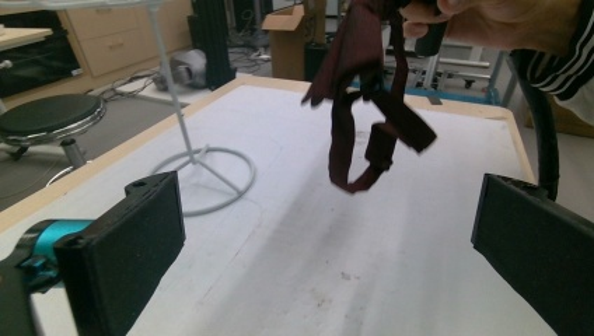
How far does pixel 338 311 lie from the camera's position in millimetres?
235

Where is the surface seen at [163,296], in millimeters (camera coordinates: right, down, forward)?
(-111, 106, 250)

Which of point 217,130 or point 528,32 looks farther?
point 217,130

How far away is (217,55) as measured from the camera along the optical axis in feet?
7.048

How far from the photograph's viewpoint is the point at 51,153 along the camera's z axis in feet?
5.419

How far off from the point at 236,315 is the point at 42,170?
1806 millimetres

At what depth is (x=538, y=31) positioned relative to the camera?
0.256 metres

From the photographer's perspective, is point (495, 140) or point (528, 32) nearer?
point (528, 32)

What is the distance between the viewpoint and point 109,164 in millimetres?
416

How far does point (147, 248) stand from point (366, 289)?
0.714 ft

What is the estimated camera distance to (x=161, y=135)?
47.8cm

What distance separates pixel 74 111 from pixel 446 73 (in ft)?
7.621

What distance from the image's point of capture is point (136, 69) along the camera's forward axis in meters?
2.746

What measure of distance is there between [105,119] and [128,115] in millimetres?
137

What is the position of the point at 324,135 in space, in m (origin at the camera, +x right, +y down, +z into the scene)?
(0.041, -0.050, 0.463)

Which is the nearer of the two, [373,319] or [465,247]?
[373,319]

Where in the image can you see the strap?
[364, 119]

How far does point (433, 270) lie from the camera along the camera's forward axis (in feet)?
0.864
